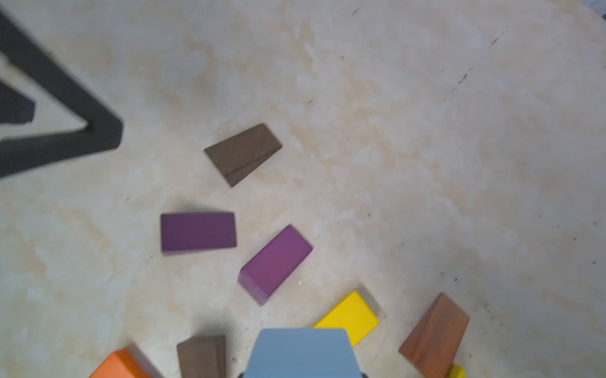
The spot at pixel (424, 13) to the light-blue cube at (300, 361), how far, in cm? 33.9 cm
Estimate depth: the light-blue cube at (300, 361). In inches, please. 2.8 in
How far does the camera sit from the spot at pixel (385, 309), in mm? 222 mm
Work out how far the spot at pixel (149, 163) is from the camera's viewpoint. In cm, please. 26.4 cm
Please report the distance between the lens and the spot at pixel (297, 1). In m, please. 0.312 m
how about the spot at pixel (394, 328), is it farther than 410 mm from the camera no
